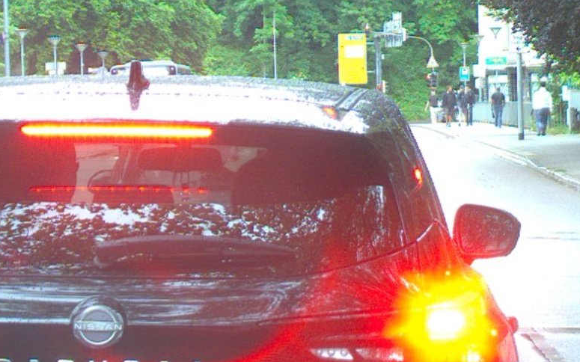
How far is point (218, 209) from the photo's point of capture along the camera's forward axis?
5112mm

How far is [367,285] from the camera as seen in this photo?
522 cm

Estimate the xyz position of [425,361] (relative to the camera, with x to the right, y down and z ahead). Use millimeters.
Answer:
(277, 366, 5241)

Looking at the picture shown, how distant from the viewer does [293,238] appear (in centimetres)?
513

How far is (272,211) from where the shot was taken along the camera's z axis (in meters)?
5.29

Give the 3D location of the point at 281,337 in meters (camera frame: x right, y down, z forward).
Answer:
(-0.02, 0.31, 5.18)

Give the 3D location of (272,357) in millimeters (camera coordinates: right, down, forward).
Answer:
(-34, 347, 5097)

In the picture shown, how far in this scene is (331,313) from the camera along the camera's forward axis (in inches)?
205

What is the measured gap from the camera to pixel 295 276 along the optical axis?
202 inches

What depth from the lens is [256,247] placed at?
16.9ft

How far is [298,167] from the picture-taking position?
5.18 meters

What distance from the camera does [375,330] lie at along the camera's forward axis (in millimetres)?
5185
